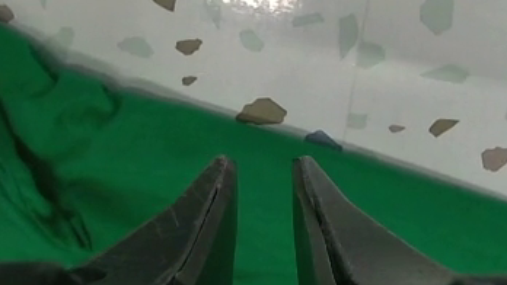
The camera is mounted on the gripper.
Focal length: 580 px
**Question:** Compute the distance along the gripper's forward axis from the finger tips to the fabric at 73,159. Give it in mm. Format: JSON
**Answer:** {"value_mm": 40}

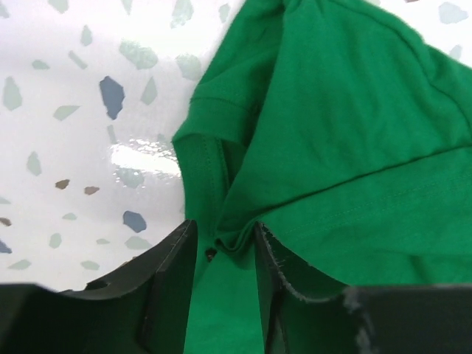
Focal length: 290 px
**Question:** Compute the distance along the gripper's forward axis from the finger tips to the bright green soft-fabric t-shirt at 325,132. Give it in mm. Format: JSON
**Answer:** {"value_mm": 30}

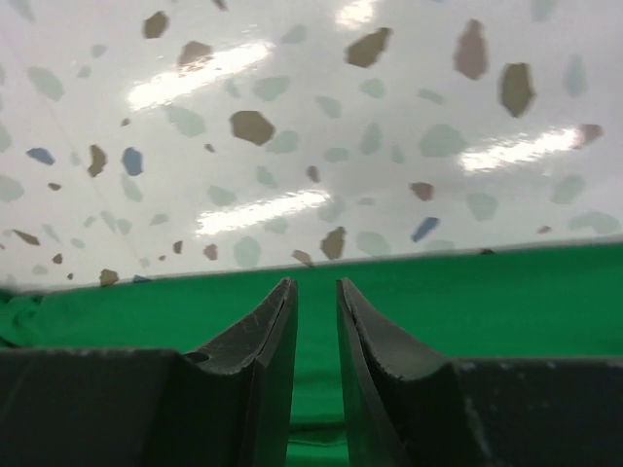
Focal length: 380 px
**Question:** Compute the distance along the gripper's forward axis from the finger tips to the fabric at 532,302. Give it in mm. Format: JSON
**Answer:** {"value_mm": 16}

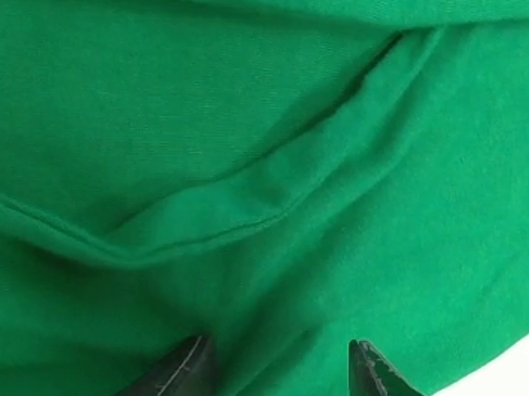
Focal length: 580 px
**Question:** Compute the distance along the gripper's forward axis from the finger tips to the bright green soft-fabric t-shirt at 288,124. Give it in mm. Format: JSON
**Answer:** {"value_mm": 40}

